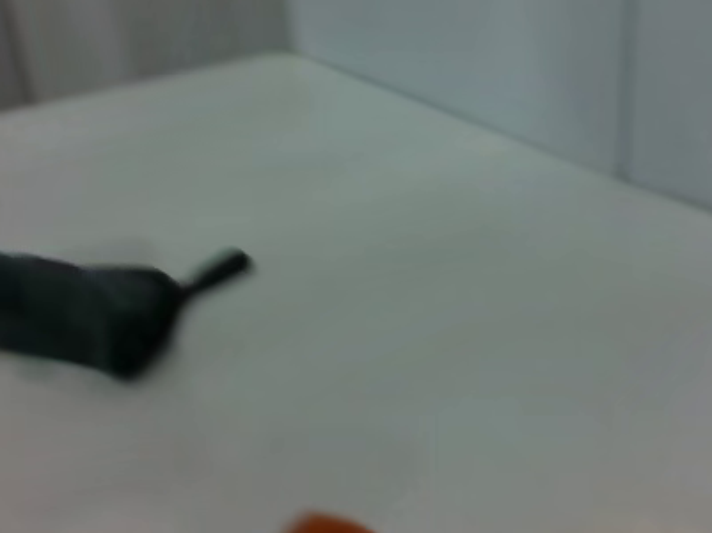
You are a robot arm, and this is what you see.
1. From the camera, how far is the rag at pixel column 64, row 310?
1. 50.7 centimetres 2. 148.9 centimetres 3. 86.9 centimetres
1
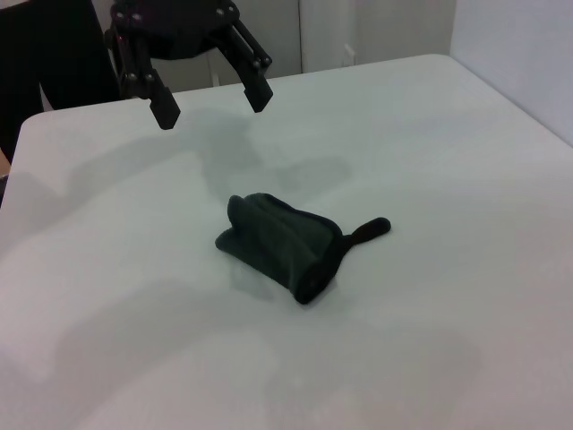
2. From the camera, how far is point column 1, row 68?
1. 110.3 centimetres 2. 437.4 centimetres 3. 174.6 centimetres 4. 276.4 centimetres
1
